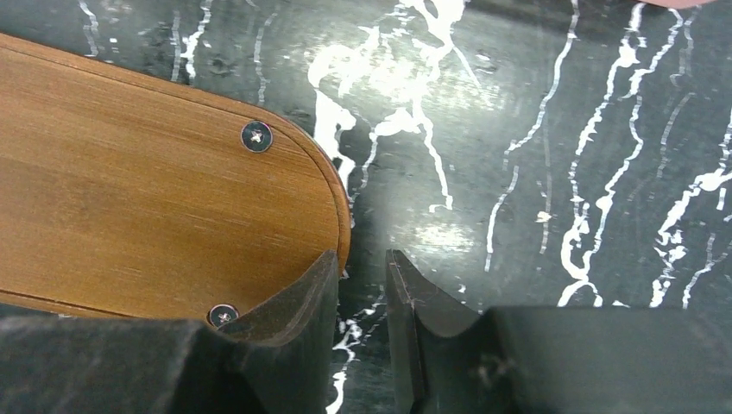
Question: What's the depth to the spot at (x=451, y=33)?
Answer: 161 mm

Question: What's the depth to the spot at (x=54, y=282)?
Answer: 149 mm

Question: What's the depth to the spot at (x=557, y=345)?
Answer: 32 mm

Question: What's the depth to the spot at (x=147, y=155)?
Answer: 141 mm

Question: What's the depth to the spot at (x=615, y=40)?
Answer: 168 mm

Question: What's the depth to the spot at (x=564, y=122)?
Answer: 175 mm

